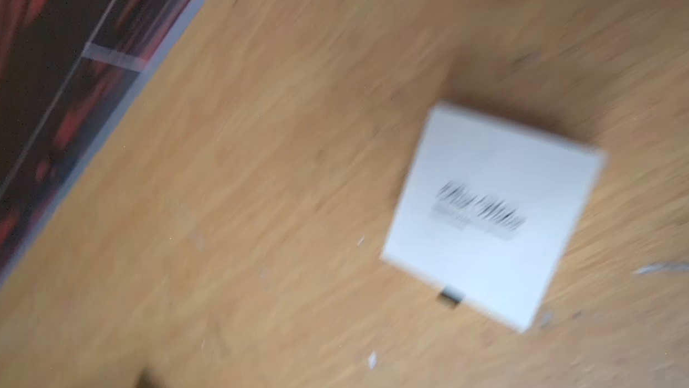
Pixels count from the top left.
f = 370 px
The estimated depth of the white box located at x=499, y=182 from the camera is 17.3 centimetres.
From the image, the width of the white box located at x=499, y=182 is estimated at 7.8 centimetres.
